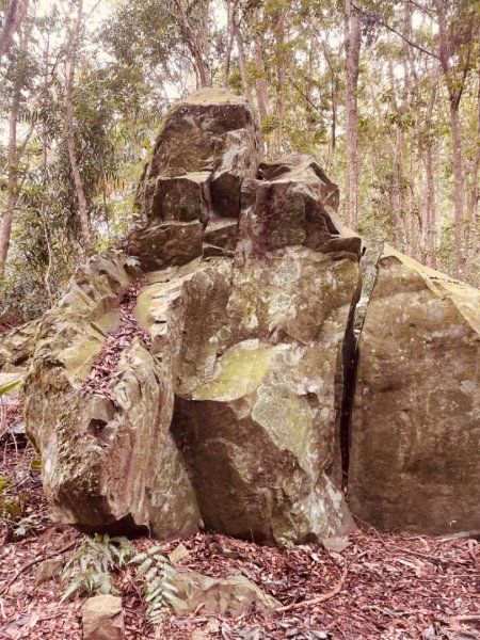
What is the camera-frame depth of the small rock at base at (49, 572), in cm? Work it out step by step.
Opposite edges: (35, 574), (63, 565)
Physical span across the view ≈ 23.7 cm
Apparent span = √((63 - 35)² + (574 - 565)²) = 29 px
Focal length ≈ 440 px
Depth = focal length · physical span / apparent span = 440 · 23.7 / 29 = 359.6 cm
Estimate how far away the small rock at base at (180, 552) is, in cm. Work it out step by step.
Opposite edges: (170, 560), (186, 548)
Physical span across the view ≈ 18.4 cm
Apparent span = √((186 - 170)² + (560 - 548)²) = 20 px
Depth = focal length · physical span / apparent span = 440 · 18.4 / 20 = 404.8 cm
